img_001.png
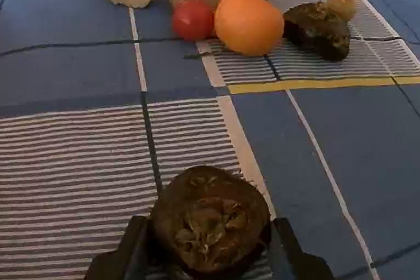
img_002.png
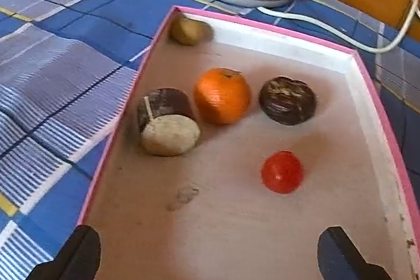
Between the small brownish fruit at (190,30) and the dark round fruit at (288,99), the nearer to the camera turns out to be the dark round fruit.
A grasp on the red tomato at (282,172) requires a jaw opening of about 26 mm.
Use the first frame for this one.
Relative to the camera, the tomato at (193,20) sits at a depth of 188 mm.
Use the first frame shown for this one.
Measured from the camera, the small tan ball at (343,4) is 227 mm away.
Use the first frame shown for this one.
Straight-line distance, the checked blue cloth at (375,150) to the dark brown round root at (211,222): 110 mm.
